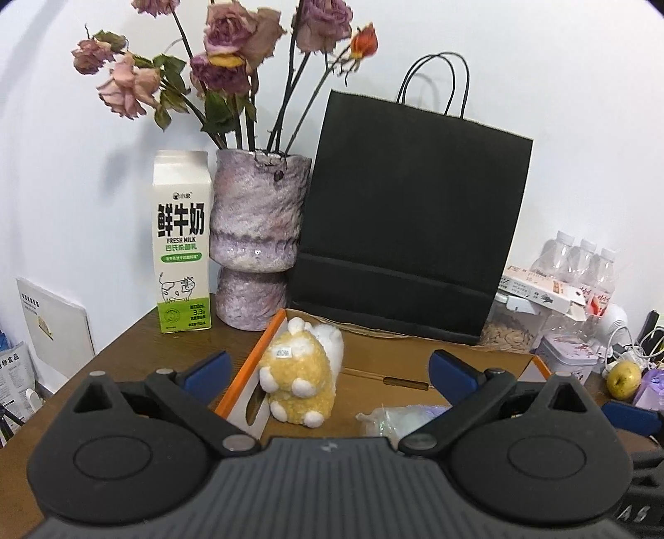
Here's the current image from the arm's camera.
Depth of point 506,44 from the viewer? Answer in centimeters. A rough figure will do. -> 33cm
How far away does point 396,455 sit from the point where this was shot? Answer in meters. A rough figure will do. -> 0.06m
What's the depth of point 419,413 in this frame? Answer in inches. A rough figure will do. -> 9in
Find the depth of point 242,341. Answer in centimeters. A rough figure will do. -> 39cm
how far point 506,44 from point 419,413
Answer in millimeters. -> 536mm
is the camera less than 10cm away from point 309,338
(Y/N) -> N
